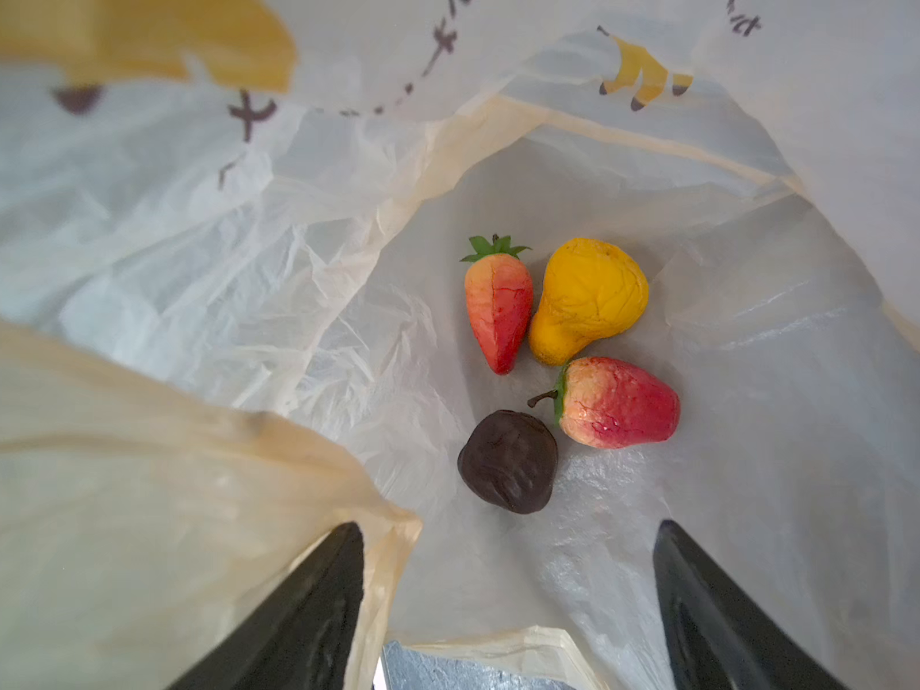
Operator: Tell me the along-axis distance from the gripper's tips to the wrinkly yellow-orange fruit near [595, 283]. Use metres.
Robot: That'd be 0.147 metres.
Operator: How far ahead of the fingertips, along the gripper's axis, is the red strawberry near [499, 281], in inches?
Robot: Roughly 6.7 inches.
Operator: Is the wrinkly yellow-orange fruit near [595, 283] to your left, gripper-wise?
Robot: No
